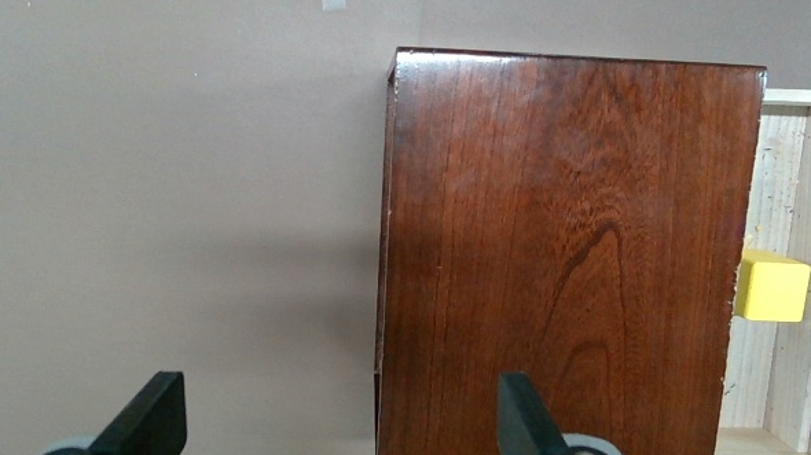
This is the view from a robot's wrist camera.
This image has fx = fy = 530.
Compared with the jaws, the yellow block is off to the right.
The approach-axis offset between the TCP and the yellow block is 259 mm.
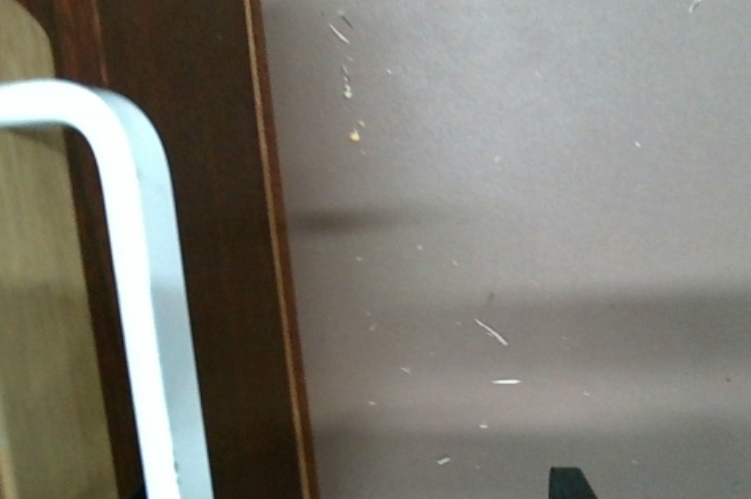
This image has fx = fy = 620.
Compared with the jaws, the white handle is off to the left.
